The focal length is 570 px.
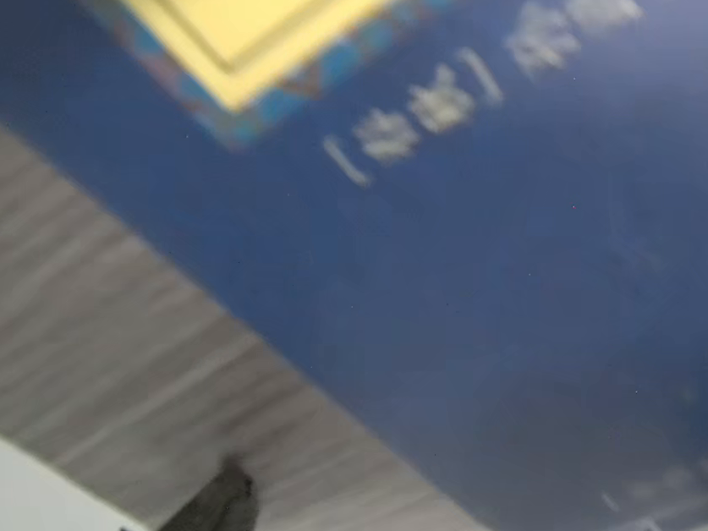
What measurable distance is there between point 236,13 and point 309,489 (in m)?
0.079

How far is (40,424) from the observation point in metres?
0.105

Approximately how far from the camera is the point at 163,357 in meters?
0.090

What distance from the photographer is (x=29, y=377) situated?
0.321 ft

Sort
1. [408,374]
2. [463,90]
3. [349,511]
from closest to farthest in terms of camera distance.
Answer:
[463,90]
[408,374]
[349,511]

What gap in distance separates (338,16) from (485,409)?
0.046 meters

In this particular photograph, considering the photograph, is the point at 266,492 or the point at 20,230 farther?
the point at 266,492

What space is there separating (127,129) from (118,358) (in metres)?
0.047

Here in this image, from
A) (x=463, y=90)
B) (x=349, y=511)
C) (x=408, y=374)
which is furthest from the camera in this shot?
(x=349, y=511)

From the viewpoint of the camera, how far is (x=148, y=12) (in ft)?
0.153

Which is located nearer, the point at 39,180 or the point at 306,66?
the point at 306,66

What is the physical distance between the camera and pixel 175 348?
89mm

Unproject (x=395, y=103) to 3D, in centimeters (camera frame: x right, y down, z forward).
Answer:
(0.4, -1.3, 4.6)

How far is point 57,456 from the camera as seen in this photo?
0.360 feet

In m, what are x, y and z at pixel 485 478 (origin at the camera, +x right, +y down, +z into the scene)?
(0.018, 0.026, 0.077)

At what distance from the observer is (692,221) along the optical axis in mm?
48

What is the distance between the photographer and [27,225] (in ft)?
0.261

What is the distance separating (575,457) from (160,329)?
0.057 m

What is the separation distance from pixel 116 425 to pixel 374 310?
0.189 ft

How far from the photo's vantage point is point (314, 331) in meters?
0.065

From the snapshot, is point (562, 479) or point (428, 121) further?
point (562, 479)

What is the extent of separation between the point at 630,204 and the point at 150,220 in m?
0.045

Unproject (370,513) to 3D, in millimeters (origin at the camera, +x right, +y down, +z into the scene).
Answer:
(5, 39, 107)
